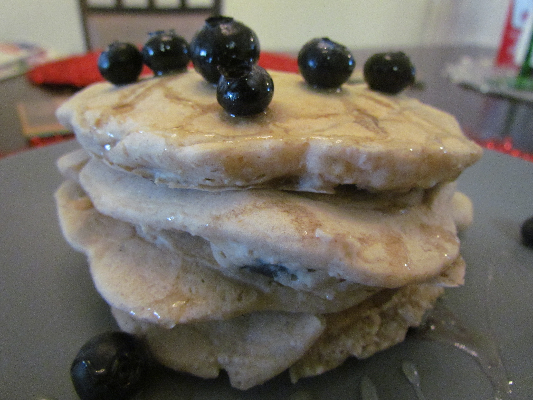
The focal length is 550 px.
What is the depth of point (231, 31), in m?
0.132
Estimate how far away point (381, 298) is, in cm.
14.0
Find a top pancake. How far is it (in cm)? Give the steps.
Pixel: (268, 138)
Endpoints: (57, 115), (479, 151)
Size in pixels = √((479 − 57)² + (151 − 115)²) = 424 px
Physical size ≈ 9.4 cm
Depth = focal length × physical size ÷ size in pixels = 550 × 9.4 ÷ 424 = 12.2 cm
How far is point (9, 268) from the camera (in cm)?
14.9
